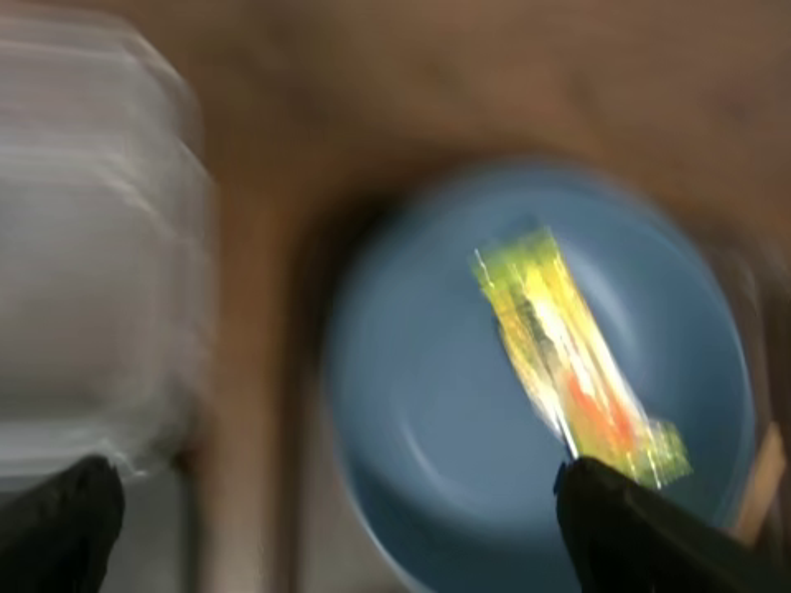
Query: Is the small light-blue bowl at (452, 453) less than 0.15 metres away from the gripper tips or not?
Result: no
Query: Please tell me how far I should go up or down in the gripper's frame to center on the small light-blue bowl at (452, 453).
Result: 0.116 metres down
